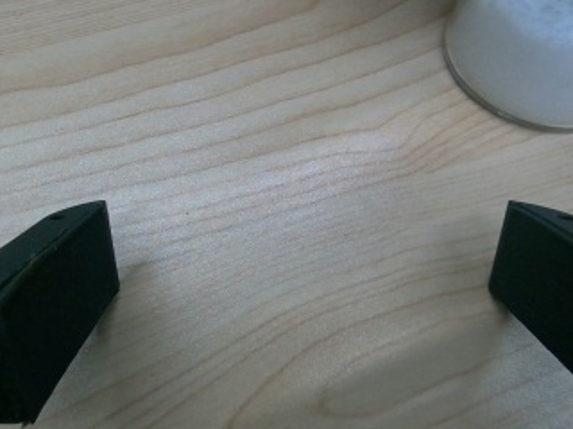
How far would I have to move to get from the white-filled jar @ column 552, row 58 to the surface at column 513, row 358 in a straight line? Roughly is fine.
approximately 6 centimeters

